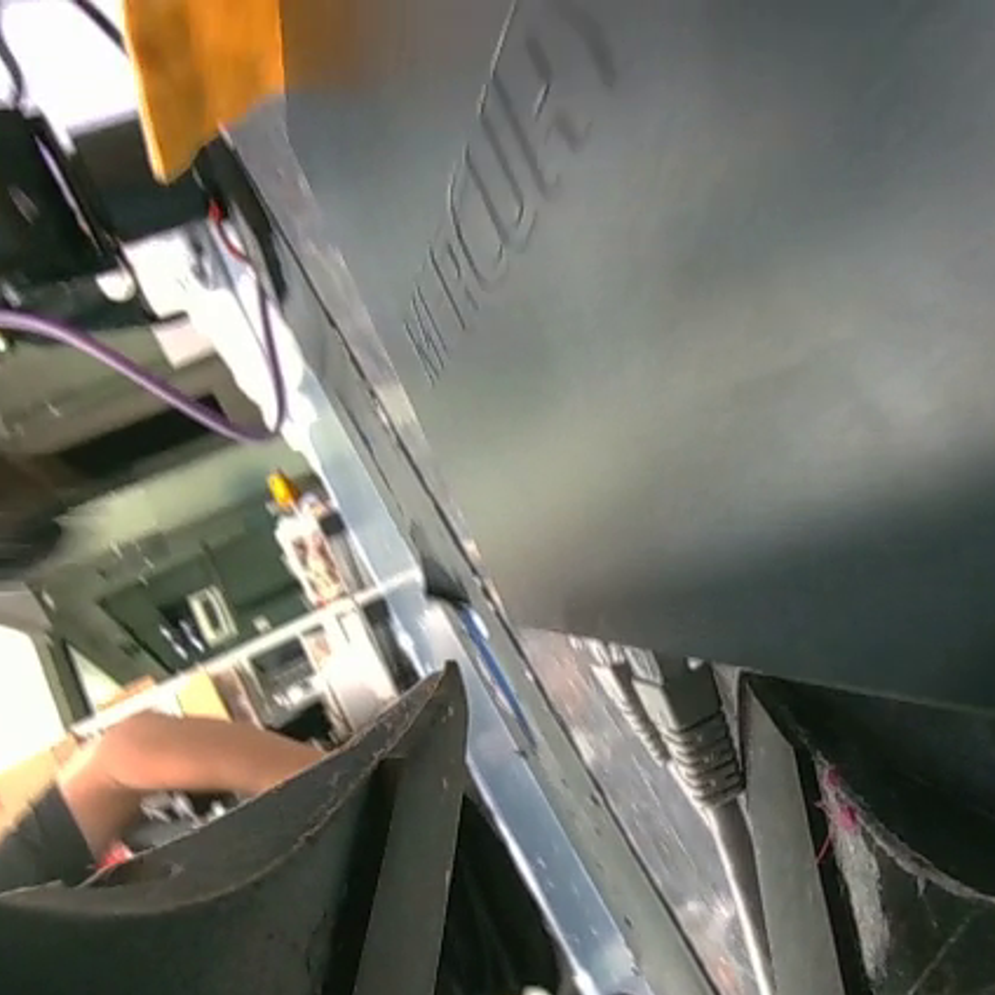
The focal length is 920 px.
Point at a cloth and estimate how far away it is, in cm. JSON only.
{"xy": [207, 57], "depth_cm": 12.9}
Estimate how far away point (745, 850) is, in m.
0.175
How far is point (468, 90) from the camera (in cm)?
8.6
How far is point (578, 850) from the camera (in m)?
0.417
